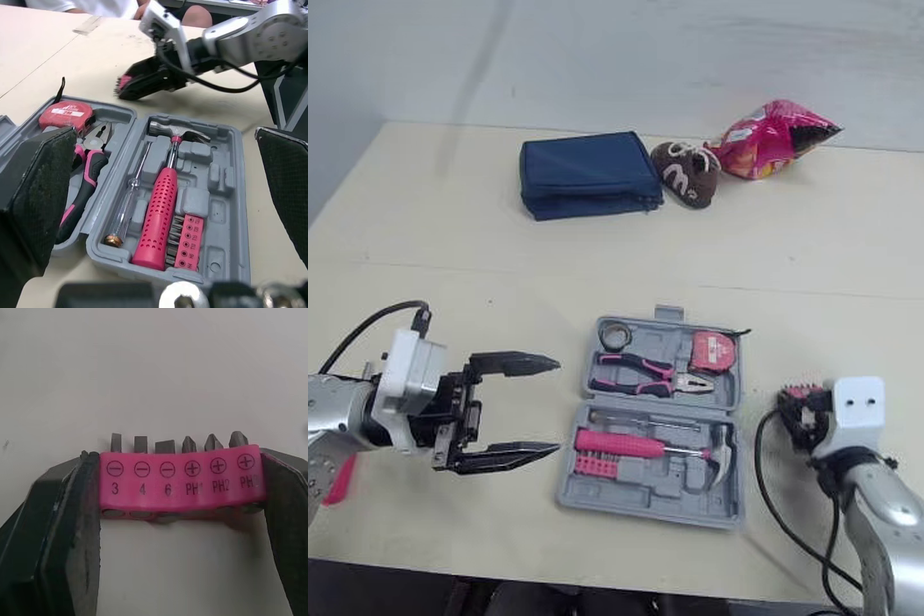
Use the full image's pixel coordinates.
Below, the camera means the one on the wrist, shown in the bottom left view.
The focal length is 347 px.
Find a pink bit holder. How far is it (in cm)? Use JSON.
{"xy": [180, 485], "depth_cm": 9.6}
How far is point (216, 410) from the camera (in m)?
0.11
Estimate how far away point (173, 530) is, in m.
0.09
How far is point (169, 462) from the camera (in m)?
0.10
